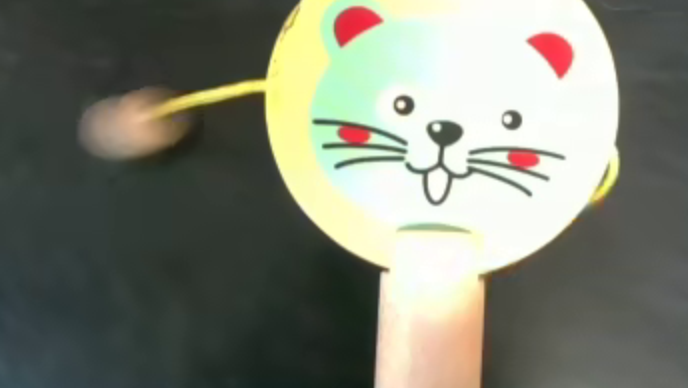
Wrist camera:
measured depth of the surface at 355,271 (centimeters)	13
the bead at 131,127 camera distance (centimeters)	14
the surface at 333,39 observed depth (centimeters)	9
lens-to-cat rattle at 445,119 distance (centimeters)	9
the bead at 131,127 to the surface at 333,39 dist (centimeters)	6
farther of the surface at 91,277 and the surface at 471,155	surface at 91,277
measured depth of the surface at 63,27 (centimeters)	14
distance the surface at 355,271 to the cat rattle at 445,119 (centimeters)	5
